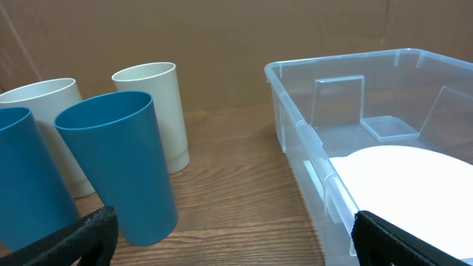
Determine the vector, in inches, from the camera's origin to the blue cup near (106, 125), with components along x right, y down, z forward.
(-4.3, -0.3, 7.8)
